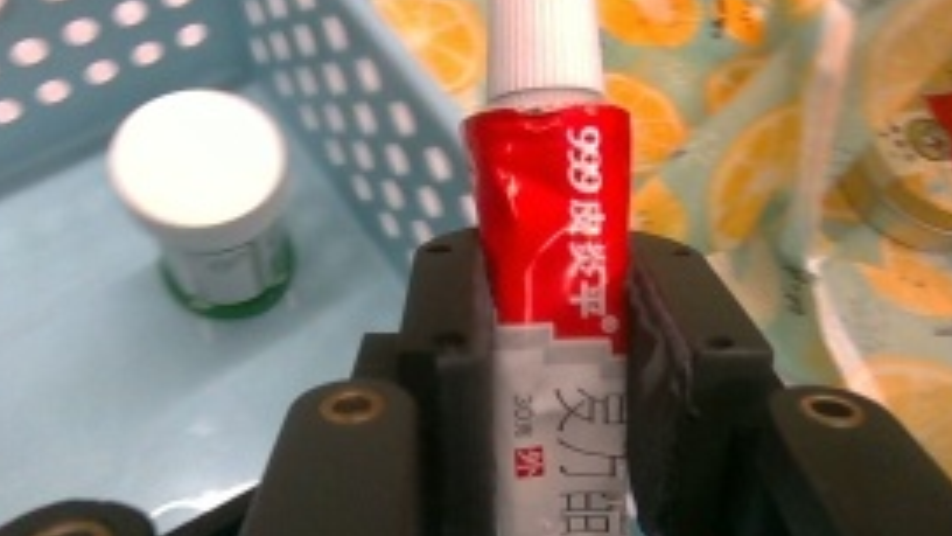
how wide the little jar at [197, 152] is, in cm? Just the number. 3.5
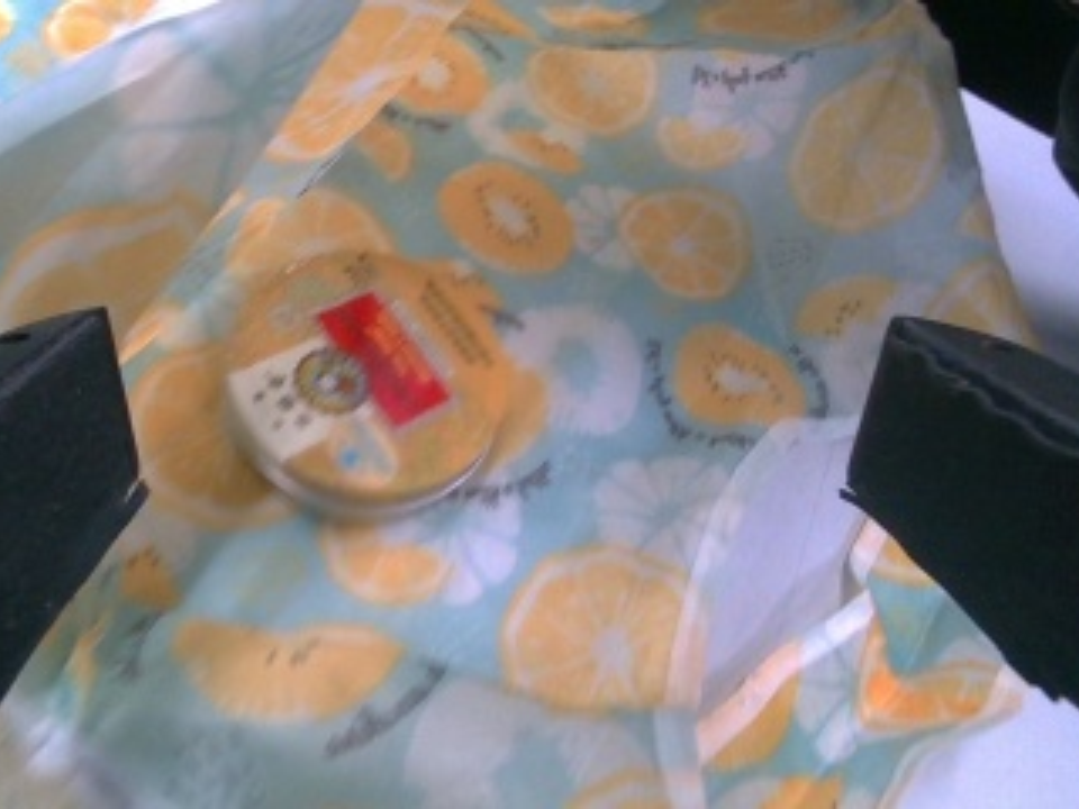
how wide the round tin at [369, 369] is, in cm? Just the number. 6.9
